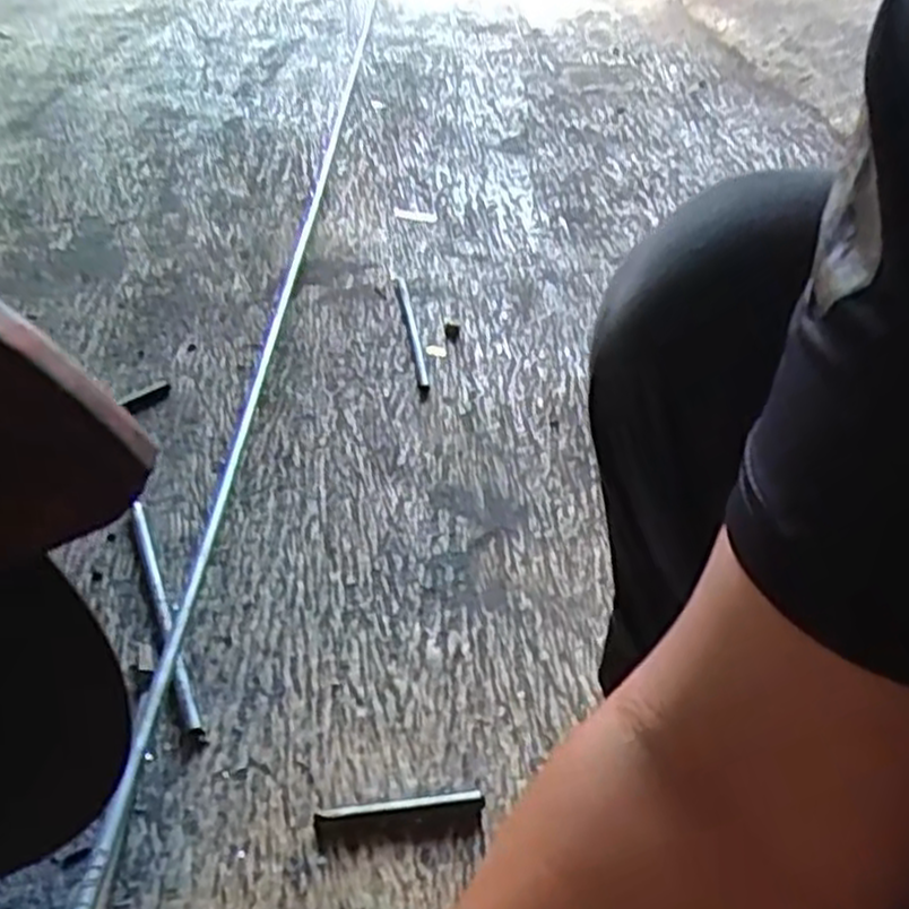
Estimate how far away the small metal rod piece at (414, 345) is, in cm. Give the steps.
Edge pixels: (399, 276), (427, 397)
Physical size ≈ 14.8 cm
Size in the image = sqrt((427 - 399)^2 + (397 - 276)^2) = 124 px
Focal length ≈ 890 px
Distance = focal length * physical size / size in the image = 890 * 14.8 / 124 = 106.2 cm
